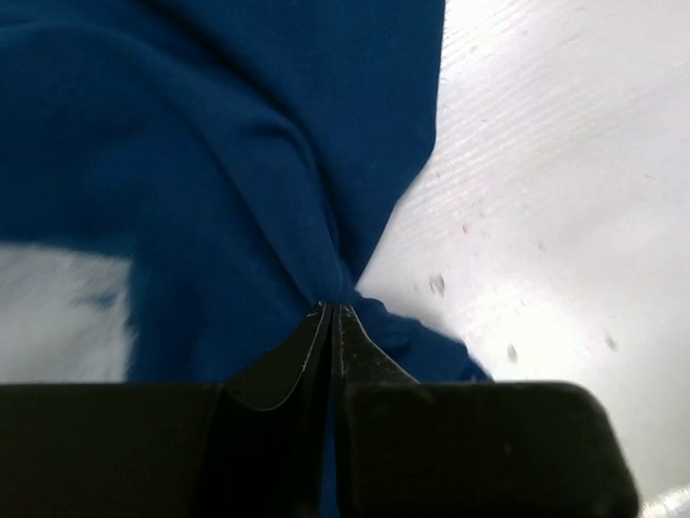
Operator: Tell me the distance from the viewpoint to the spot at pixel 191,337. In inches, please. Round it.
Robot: About 7 inches.
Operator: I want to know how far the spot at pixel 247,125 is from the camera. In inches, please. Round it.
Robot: About 6 inches.
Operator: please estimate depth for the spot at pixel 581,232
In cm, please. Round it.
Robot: About 18 centimeters.
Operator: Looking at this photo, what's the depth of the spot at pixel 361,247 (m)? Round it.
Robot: About 0.18 meters.
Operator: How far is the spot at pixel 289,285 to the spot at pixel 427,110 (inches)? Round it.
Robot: About 4 inches.
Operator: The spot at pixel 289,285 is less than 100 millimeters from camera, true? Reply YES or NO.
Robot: NO.
